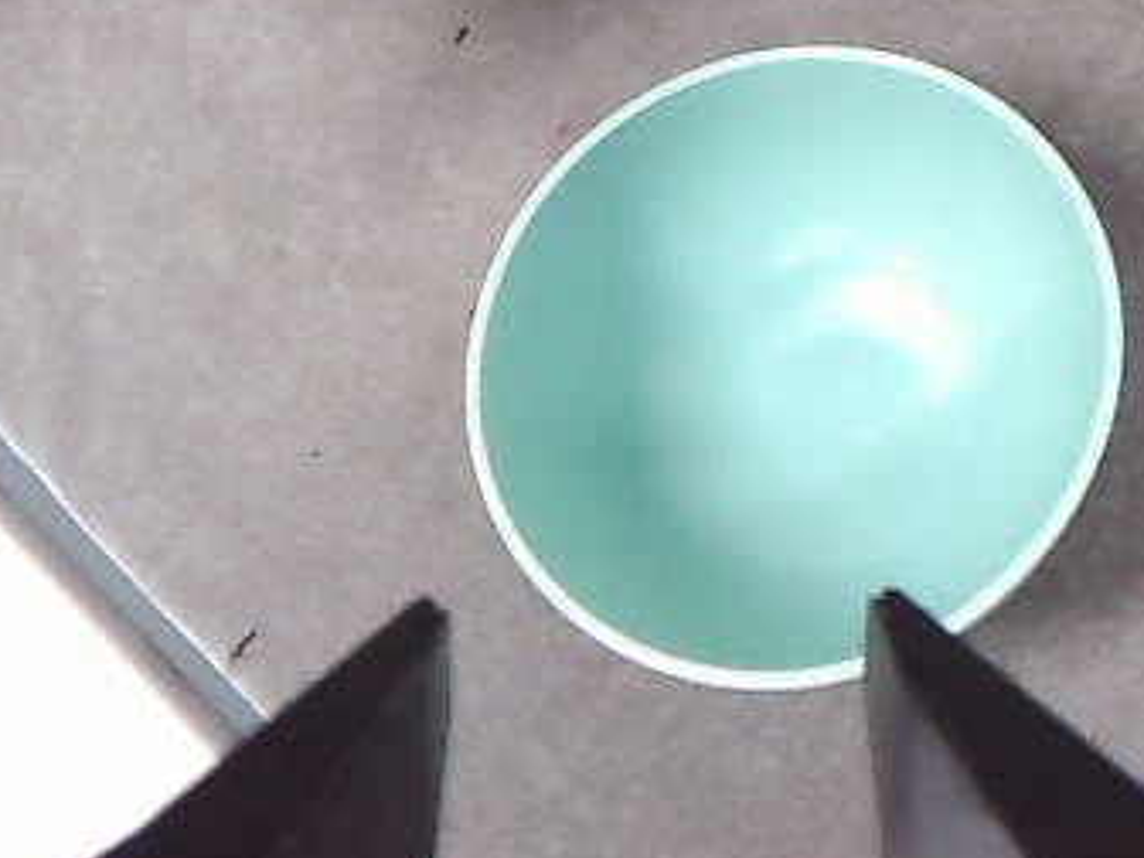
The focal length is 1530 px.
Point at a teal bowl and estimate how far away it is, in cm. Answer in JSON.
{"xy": [795, 369], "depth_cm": 32.9}
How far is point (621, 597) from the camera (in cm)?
28.0
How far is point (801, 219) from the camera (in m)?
0.33
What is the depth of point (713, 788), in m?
0.31
